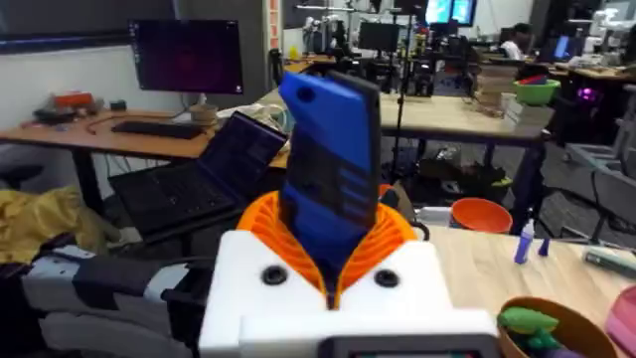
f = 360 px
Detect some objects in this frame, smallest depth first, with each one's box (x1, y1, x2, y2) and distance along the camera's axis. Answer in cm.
1. orange bowl: [499, 296, 617, 358]; 53.4 cm
2. purple glue bottle: [515, 219, 535, 265]; 77.2 cm
3. black keyboard: [151, 166, 232, 219]; 94.2 cm
4. black laptop: [109, 111, 287, 235]; 98.2 cm
5. orange bucket: [451, 198, 513, 234]; 103.7 cm
6. yellow cloth: [0, 187, 106, 263]; 132.8 cm
7. black keyboard: [111, 121, 203, 139]; 175.7 cm
8. black computer monitor: [129, 20, 243, 94]; 192.0 cm
9. green bowl: [514, 80, 560, 105]; 195.4 cm
10. black computer monitor: [538, 35, 585, 63]; 479.0 cm
11. black computer monitor: [358, 22, 399, 52]; 482.2 cm
12. black computer monitor: [429, 20, 459, 37]; 573.4 cm

